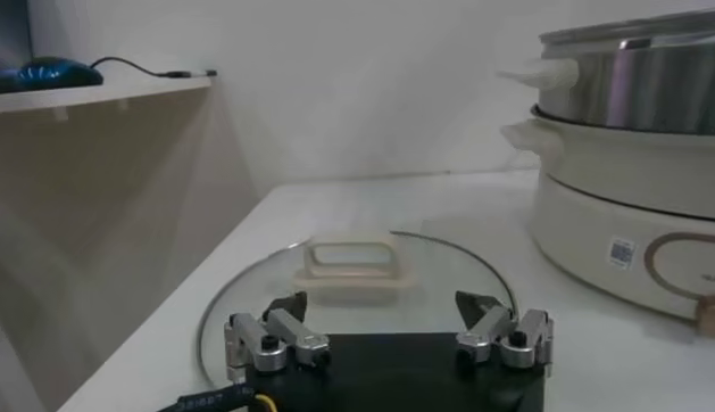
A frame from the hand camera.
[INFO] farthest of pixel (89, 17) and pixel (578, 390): pixel (89, 17)
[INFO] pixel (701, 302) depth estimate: 259 mm
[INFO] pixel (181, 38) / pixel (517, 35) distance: 572 mm
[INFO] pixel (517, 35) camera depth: 600 mm
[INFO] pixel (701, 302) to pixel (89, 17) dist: 915 mm
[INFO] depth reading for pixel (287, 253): 452 mm
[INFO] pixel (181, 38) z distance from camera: 658 mm
